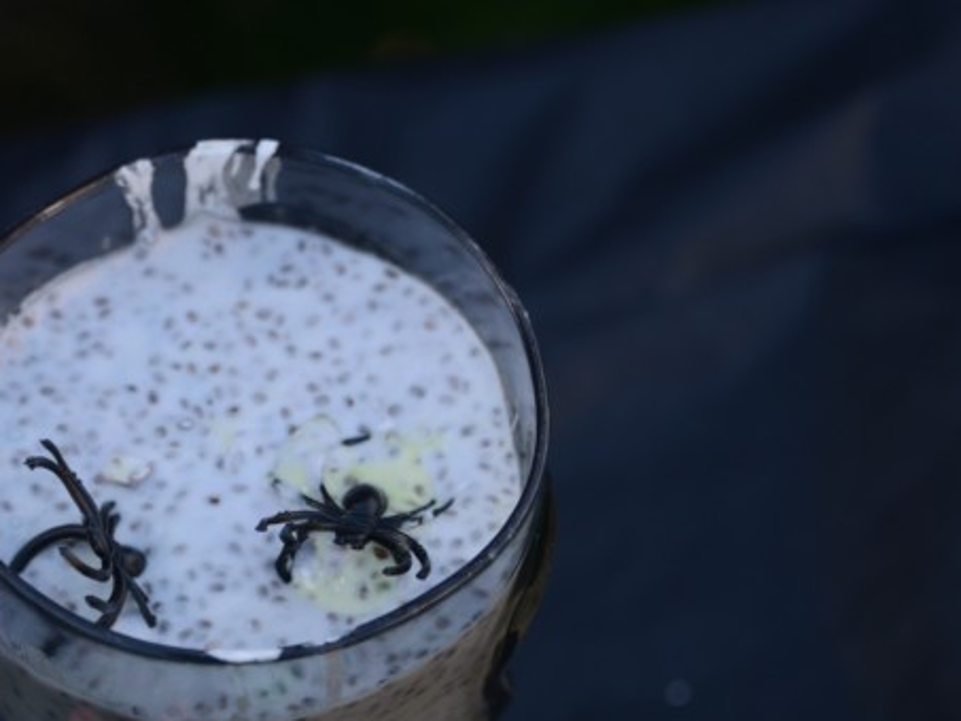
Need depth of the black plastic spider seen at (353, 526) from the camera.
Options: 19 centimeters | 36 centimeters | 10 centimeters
36 centimeters

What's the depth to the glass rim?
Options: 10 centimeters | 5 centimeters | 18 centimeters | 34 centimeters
34 centimeters

